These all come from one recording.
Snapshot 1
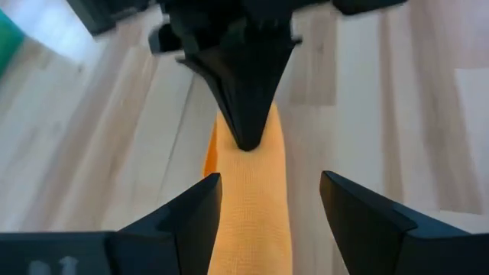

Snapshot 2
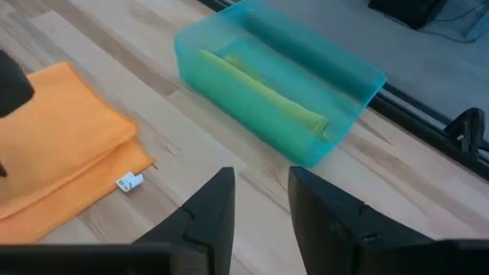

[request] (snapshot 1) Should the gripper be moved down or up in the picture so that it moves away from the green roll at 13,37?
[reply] Down
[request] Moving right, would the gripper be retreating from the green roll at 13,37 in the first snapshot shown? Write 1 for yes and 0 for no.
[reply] 1
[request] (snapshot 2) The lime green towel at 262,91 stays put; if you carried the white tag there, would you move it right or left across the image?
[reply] Right
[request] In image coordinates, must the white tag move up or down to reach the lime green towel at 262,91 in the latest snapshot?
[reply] Up
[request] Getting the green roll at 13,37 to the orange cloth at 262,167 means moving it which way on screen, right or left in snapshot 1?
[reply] Right
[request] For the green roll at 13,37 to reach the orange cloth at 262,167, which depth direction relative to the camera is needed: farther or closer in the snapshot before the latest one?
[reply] Closer
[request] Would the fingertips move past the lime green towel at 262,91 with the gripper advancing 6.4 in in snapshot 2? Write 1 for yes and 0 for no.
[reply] 0
